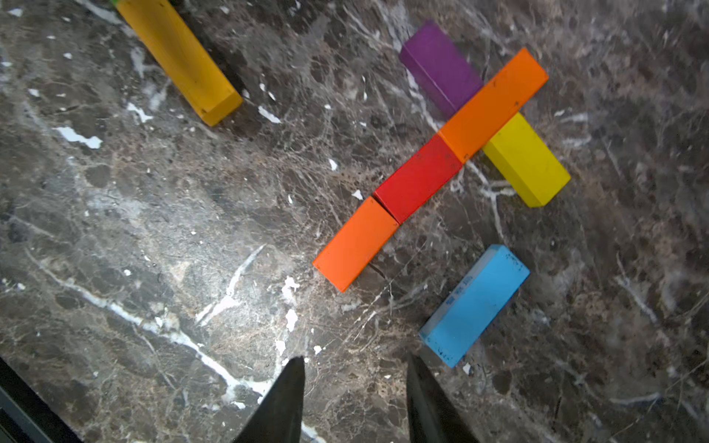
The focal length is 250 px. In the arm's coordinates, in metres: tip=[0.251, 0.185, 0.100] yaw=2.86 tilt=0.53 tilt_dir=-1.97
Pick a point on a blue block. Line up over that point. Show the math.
Blue block: at (476, 305)
Spot straight below the gripper: (344, 307)
Error right in the picture ≈ 0.094 m
Error up in the picture ≈ 0.004 m
Picture right, in the arm's axes = (cos(yaw), sin(yaw)) = (cos(2.86), sin(2.86)) = (-0.961, 0.278)
Picture up, in the arm's axes = (-sin(yaw), cos(yaw)) = (-0.278, -0.961)
Move = error right × picture right + error up × picture up = 0.094 × (-0.961, 0.278) + 0.004 × (-0.278, -0.961) = (-0.091, 0.022) m
New position = tip + move = (0.251, 0.185) + (-0.091, 0.022) = (0.160, 0.207) m
Distance to move = √((-0.091)² + 0.022²) = 0.094 m
Lined up to begin with (within 0.02 m)? 0.094 ≥ 0.02, so no
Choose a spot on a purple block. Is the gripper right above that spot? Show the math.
Purple block: at (440, 68)
Spot straight below the gripper: (344, 307)
Error right in the picture ≈ 0.067 m
Error up in the picture ≈ 0.162 m
Picture right, in the arm's axes = (cos(yaw), sin(yaw)) = (cos(2.86), sin(2.86)) = (-0.961, 0.278)
Picture up, in the arm's axes = (-sin(yaw), cos(yaw)) = (-0.278, -0.961)
Move = error right × picture right + error up × picture up = 0.067 × (-0.961, 0.278) + 0.162 × (-0.278, -0.961) = (-0.109, -0.137) m
New position = tip + move = (0.251, 0.185) + (-0.109, -0.137) = (0.142, 0.048) m
Distance to move = √((-0.109)² + (-0.137)²) = 0.175 m
Lined up (within 0.02 m)? 0.175 ≥ 0.02, so no
